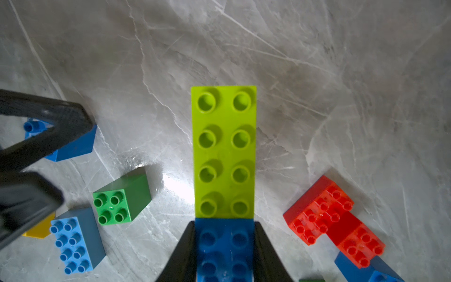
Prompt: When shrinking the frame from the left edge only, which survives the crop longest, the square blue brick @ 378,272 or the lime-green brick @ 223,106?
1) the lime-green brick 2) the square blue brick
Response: 2

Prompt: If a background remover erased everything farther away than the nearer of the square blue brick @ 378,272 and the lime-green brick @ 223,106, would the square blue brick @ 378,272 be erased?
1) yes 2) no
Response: 1

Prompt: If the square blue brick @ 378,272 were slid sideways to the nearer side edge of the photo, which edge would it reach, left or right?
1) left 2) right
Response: 2

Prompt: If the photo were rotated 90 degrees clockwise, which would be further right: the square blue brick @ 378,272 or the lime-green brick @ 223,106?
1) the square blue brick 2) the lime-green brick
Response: 2

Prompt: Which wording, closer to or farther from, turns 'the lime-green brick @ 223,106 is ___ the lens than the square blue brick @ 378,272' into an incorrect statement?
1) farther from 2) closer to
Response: 1

